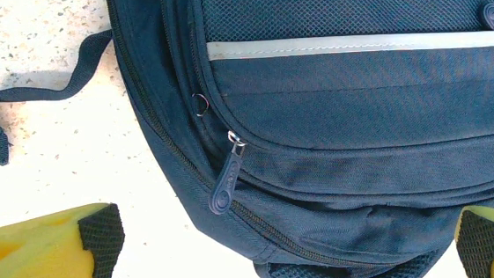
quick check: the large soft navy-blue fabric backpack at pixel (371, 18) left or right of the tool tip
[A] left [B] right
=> [B] right
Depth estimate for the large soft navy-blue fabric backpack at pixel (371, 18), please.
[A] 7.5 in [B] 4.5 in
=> [A] 7.5 in
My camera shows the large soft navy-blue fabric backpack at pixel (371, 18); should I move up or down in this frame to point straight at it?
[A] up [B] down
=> [A] up
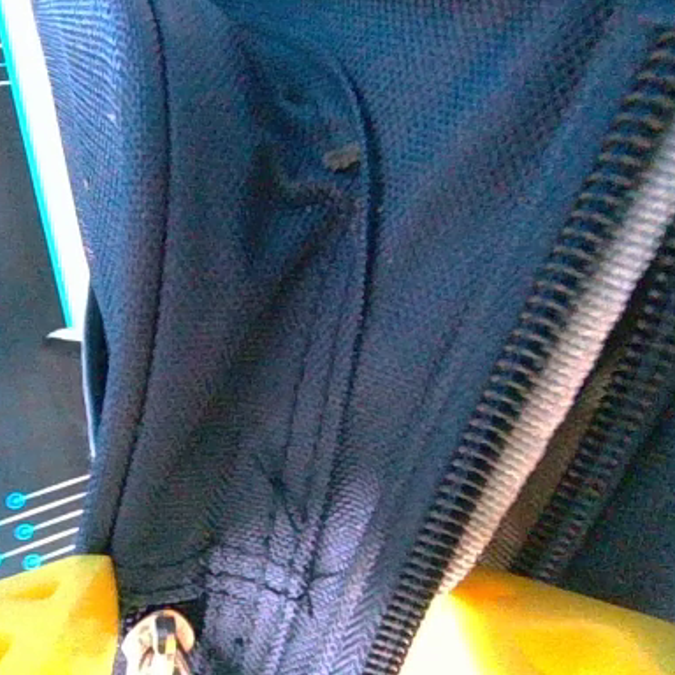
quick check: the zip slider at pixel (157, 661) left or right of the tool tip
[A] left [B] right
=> [A] left
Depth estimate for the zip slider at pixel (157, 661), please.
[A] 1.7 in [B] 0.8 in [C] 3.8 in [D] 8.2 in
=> [C] 3.8 in
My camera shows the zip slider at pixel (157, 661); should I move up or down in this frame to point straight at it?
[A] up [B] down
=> [B] down
